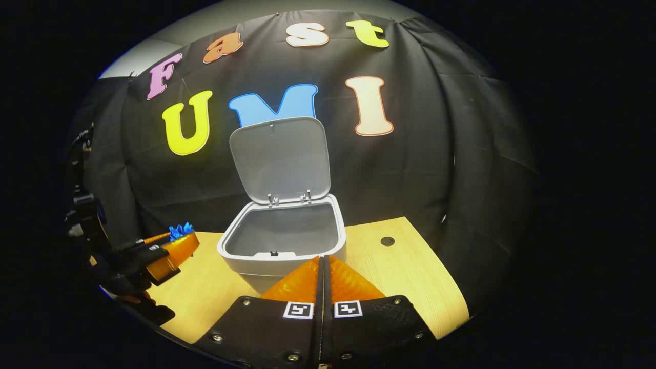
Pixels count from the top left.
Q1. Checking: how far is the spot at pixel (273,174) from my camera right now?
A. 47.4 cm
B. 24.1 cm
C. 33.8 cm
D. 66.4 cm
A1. C.

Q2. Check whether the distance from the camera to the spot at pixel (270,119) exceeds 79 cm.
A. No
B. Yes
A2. A.

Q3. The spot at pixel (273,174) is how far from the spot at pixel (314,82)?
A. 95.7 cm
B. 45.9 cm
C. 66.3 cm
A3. B.

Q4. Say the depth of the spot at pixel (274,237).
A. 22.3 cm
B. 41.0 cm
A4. B.

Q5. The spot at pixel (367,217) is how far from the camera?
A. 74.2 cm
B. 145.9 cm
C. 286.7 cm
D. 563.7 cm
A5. A.

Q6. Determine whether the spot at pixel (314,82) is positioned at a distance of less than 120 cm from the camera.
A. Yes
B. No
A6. A.

